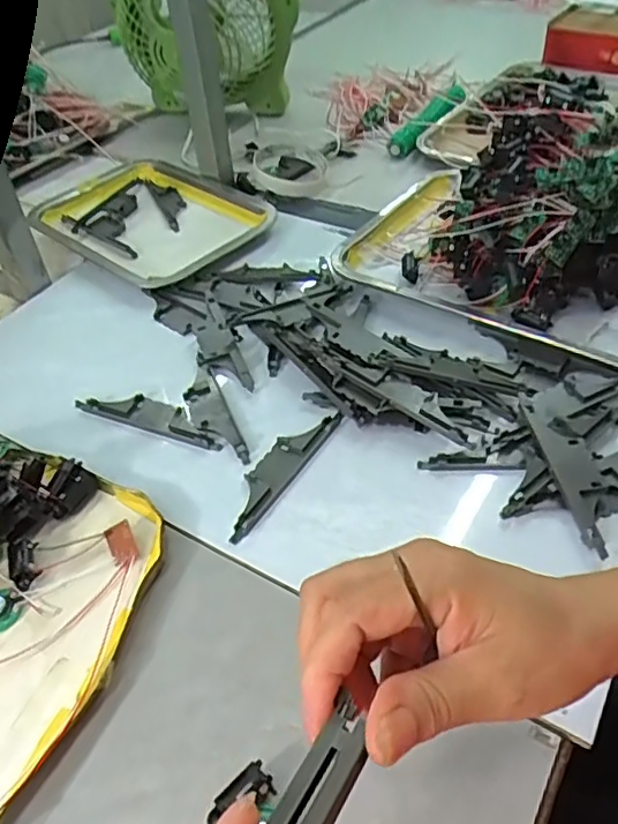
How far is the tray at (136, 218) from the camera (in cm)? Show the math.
Edge pixels: (28, 221), (275, 211)
Physical span: about 28.3 cm
Span in the image = sqrt((275 - 28)^2 + (221 - 211)^2) = 247 px
Focal length: about 650 px
Depth = focal length * physical span / span in the image = 650 * 28.3 / 247 = 74.5 cm
